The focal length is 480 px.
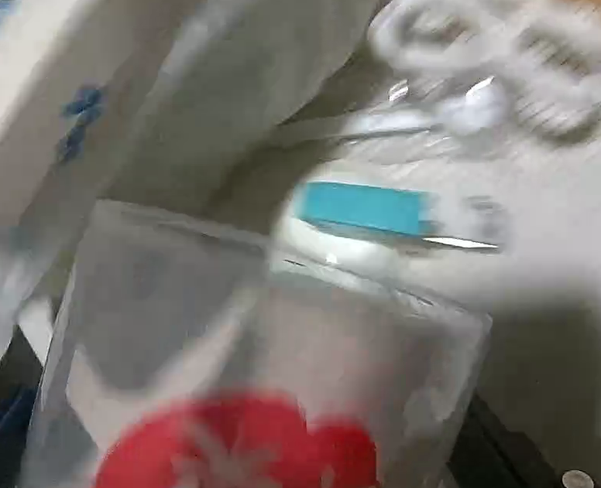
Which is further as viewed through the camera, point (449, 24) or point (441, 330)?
point (449, 24)

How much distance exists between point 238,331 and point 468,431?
2.15 inches

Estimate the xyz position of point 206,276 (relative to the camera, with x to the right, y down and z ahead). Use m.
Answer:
(-0.021, 0.007, 0.106)

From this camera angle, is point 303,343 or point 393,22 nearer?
point 303,343

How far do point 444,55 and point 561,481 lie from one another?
166 millimetres

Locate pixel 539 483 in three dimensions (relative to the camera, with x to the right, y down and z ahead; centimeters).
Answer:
(4.7, 4.4, 7.4)

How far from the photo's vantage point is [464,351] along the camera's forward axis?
0.332 feet

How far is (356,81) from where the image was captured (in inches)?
7.79

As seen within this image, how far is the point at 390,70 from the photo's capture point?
19.3cm

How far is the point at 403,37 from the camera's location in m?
0.189

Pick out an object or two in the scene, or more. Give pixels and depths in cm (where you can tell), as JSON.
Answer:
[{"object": "teal-capped tube", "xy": [369, 211], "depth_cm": 17.2}, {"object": "white ring holder", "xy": [493, 56]}]

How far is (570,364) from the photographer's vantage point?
145 millimetres

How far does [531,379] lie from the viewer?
0.149 metres

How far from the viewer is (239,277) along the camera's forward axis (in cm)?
10.6

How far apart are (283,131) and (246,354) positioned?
0.128 m

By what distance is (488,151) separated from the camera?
17.4 centimetres

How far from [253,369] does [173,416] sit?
1.9 centimetres
